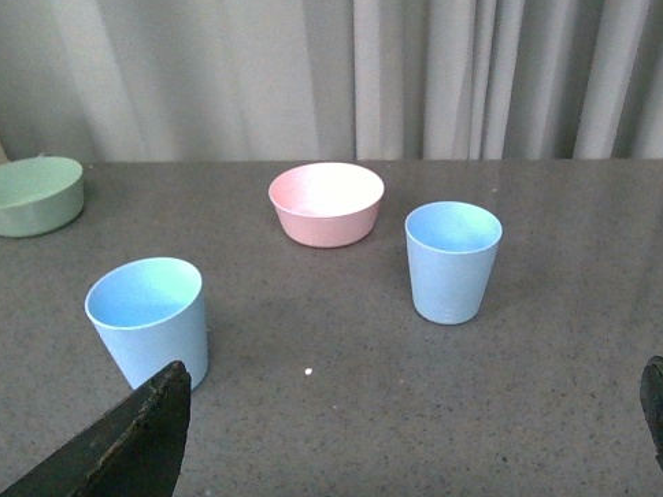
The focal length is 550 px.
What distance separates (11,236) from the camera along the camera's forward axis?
1.999 ft

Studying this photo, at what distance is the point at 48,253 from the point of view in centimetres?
57.8

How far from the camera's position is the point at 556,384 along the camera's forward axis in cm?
39.3

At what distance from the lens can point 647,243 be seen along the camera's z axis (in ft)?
1.797

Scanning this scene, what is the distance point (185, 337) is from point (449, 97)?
1.508 ft

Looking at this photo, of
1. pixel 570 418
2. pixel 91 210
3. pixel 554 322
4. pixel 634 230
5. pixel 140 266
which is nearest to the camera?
pixel 570 418

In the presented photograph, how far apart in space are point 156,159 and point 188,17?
7.88 inches

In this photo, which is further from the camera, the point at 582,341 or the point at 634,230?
the point at 634,230

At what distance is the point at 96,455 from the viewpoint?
0.245ft

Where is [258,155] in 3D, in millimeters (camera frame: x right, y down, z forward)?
(-101, -129, 766)

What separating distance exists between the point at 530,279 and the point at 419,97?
1.027 ft

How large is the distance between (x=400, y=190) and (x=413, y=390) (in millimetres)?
325

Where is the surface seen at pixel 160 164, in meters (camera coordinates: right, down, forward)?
(-0.231, -0.114, 0.758)

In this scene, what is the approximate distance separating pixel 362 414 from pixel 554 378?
14.8cm

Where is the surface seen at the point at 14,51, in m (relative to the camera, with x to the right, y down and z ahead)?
(-0.397, -0.248, 0.709)

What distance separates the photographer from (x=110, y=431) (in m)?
0.079

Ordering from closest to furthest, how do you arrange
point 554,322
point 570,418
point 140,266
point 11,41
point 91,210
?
point 570,418, point 140,266, point 554,322, point 91,210, point 11,41

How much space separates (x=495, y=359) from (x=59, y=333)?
0.359 metres

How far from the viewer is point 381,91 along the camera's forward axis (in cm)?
67.5

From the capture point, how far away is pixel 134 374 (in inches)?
15.01

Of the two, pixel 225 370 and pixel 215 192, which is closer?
pixel 225 370

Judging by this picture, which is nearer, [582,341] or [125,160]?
[582,341]

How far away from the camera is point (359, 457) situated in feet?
1.150
